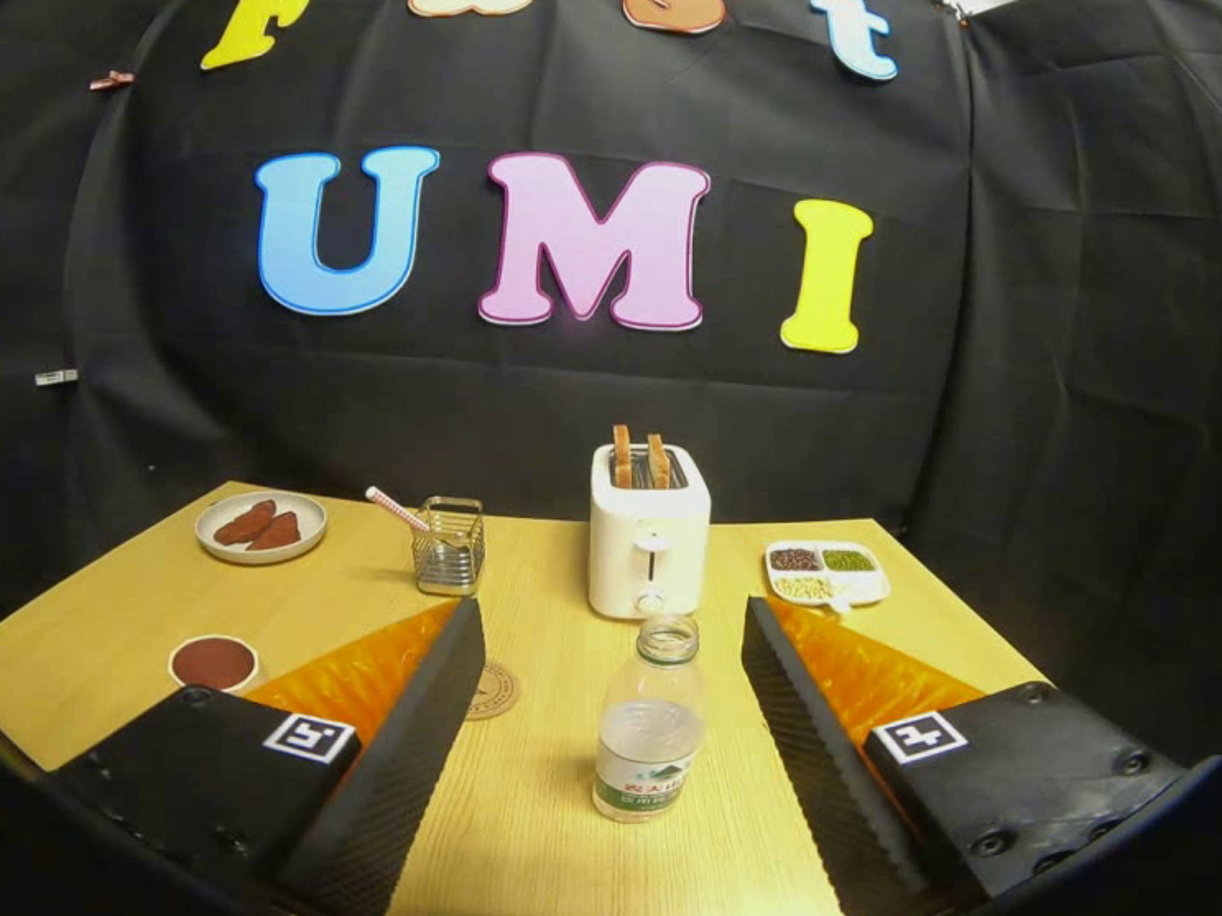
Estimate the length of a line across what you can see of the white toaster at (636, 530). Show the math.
True span ≈ 11.7 cm
Endpoints: (590, 529), (705, 533)
Apparent span = √((705 - 590)² + (533 - 529)²) = 115 px
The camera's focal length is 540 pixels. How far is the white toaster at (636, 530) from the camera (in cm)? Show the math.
Distance from the camera = focal length × true span / apparent span = 540 × 11.7 / 115 = 54.9 cm
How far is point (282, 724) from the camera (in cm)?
6.1
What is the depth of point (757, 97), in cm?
79.7
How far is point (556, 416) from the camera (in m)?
0.834
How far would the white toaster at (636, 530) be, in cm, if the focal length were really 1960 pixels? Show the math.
Distance from the camera = focal length × true span / apparent span = 1960 × 11.7 / 115 = 199.4 cm
